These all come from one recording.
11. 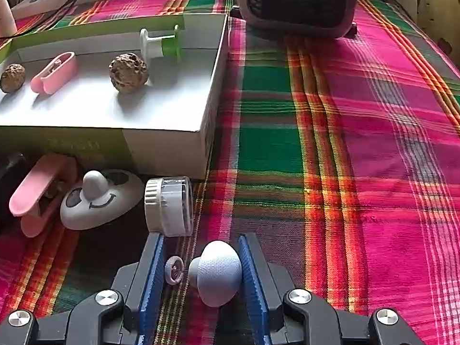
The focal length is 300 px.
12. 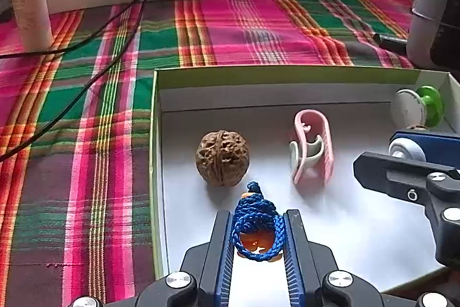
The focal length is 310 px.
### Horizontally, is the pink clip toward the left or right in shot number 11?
left

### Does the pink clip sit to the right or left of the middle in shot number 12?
right

